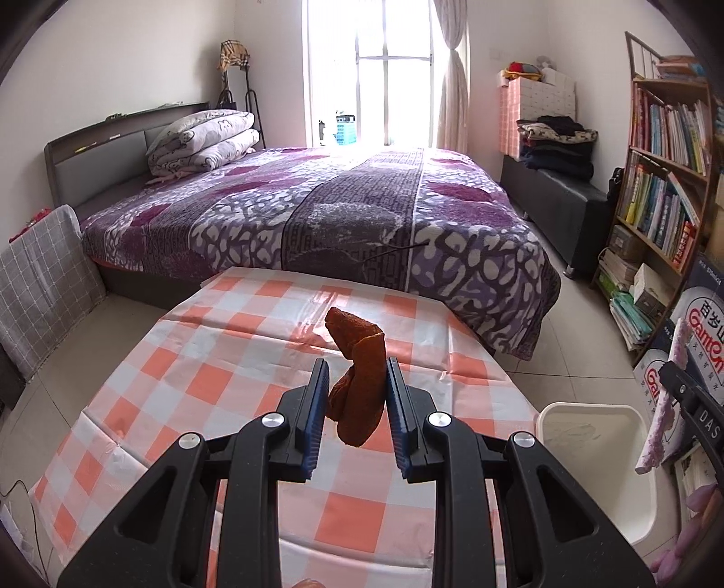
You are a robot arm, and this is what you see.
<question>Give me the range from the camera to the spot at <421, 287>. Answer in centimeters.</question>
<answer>Approximately 50.2 cm.</answer>
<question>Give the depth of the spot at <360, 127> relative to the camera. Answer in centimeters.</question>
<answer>It's 217.2 cm away.</answer>
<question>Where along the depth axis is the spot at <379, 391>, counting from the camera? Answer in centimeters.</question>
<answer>Approximately 10.4 cm.</answer>
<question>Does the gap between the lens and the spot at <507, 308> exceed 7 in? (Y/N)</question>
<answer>Y</answer>
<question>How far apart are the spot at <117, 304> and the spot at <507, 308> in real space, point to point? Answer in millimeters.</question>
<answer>I'd say 1398 mm.</answer>
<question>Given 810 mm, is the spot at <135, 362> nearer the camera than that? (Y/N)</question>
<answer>Y</answer>
